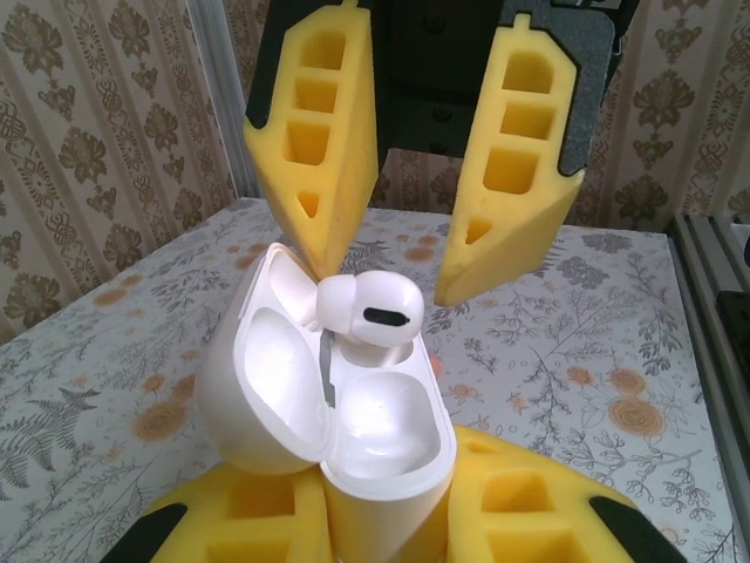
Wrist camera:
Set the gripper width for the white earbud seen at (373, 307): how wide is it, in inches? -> Somewhere near 0.6 inches.
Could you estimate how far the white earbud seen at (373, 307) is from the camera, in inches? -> Approximately 3.5 inches.
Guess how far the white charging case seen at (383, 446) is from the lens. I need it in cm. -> It's 7.3 centimeters away.
